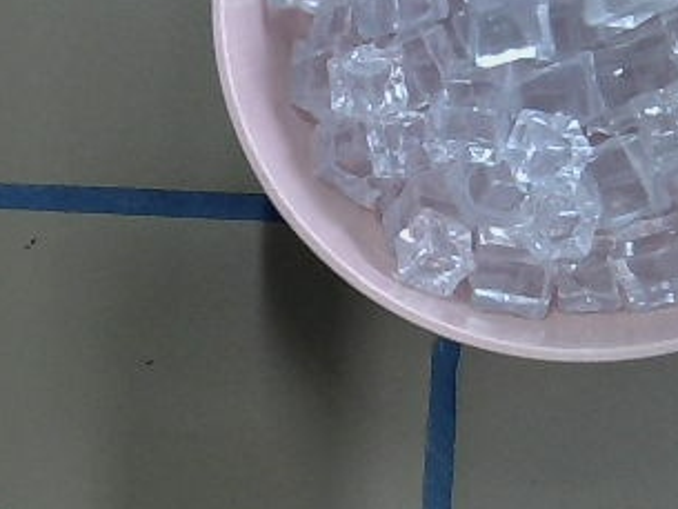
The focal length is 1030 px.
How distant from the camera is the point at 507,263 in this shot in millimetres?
320

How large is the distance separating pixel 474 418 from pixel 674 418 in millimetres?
70

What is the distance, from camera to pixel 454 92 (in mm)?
319

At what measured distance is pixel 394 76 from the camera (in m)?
0.325

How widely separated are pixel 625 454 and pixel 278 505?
0.413 ft

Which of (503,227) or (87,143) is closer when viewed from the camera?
(503,227)

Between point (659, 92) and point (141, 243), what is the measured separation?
192 millimetres

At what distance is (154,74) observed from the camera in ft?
1.290

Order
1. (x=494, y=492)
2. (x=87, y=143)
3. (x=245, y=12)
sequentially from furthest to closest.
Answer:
(x=87, y=143), (x=494, y=492), (x=245, y=12)

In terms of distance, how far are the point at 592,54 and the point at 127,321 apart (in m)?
0.192

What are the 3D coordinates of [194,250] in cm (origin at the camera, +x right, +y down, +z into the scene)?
(-5.5, -0.2, 38.6)

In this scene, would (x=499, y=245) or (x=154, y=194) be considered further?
(x=154, y=194)

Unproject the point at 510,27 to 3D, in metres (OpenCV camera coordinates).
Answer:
(0.051, -0.067, 0.311)

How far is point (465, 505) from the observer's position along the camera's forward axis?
37.0 cm

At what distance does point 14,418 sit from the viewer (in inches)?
15.24

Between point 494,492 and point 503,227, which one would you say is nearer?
point 503,227

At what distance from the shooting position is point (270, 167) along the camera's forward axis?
11.49 inches

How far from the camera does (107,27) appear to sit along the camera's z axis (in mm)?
396

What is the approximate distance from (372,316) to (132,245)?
95mm

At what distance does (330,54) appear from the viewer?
0.330 meters

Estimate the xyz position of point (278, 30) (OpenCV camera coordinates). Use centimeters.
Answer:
(-1.9, -7.1, 32.7)

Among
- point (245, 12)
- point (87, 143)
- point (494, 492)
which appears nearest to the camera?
point (245, 12)

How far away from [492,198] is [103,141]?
159 mm
